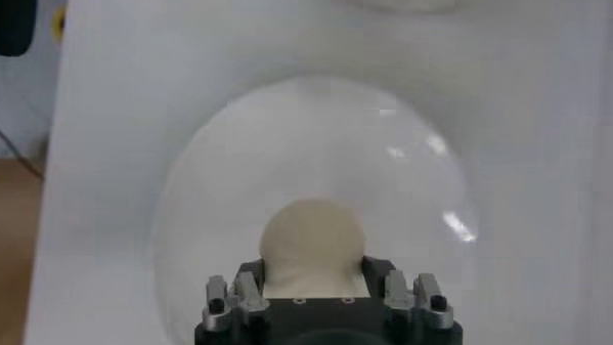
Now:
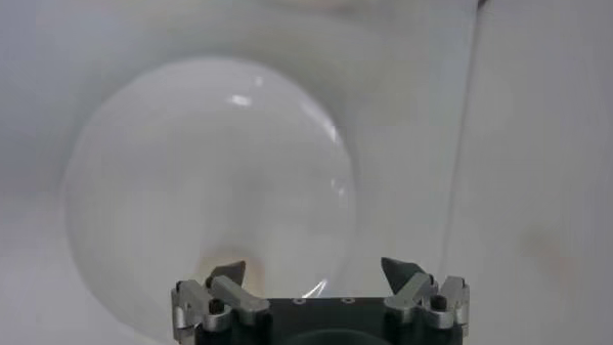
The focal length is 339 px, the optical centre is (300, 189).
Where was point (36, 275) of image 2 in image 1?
[127, 333]
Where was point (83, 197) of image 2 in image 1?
[173, 243]
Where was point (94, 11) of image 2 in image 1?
[179, 37]
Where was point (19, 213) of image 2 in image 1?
[110, 264]
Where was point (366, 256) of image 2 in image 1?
[495, 298]
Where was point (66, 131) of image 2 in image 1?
[153, 171]
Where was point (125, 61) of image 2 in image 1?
[212, 88]
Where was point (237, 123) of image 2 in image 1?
[337, 147]
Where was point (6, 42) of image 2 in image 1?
[95, 80]
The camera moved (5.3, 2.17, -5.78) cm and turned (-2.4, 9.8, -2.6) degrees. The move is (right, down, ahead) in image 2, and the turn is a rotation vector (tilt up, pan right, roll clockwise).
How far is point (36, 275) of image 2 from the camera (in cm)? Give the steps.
Same point in image 1: (127, 333)
Lens distortion: small
With the camera's turn undone = (127, 333) rotated by (2.4, -9.8, 2.6) degrees = (43, 322)
Shift in y = 322 − 275 = 47 px
Pixels from centre = 322 − 189 = 133 px
Depth = (focal length × move down − pixels from centre × move ahead) ÷ shift = (339 × 2.17 − 133 × (-5.78)) ÷ 47 = (735.63 − (-768.74)) ÷ 47 = 1504.37 ÷ 47 = 32.0 cm
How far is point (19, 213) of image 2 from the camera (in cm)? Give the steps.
Same point in image 1: (110, 264)
Lens distortion: small
With the camera's turn undone = (110, 264) rotated by (2.4, -9.8, 2.6) degrees = (23, 246)
Shift in y = 246 − 213 = 33 px
Pixels from centre = 246 − 189 = 57 px
Depth = (focal length × move down − pixels from centre × move ahead) ÷ shift = (339 × 2.17 − 57 × (-5.78)) ÷ 33 = (735.63 − (-329.46)) ÷ 33 = 1065.09 ÷ 33 = 32.3 cm
